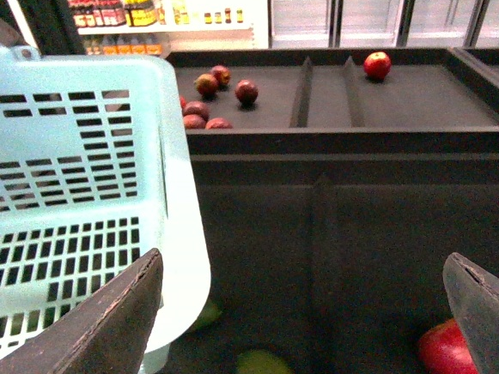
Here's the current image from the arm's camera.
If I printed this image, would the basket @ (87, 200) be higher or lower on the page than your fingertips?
Higher
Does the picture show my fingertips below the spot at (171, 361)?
No
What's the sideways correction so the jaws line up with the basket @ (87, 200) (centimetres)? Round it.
Left by 24 centimetres
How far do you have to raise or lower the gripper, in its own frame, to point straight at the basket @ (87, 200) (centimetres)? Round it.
Down by 16 centimetres
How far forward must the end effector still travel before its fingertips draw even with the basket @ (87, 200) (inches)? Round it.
11 inches
